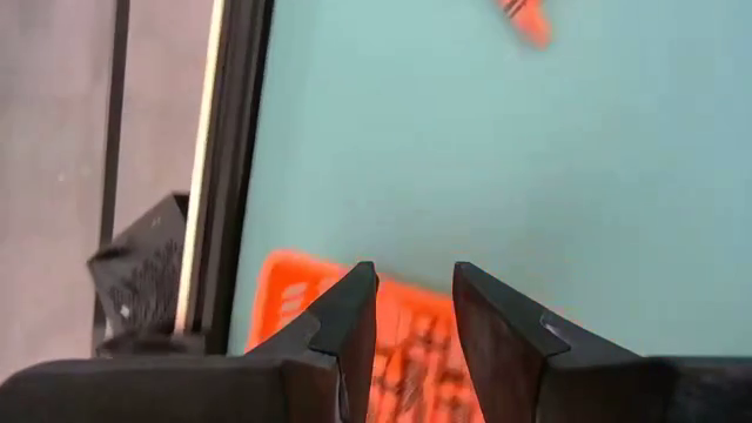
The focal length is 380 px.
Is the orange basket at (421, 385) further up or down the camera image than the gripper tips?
down
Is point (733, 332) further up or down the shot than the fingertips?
down
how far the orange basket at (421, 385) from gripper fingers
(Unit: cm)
9.7 centimeters
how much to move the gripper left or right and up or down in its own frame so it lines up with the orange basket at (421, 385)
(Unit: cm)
right: 1.0 centimeters, down: 8.4 centimeters
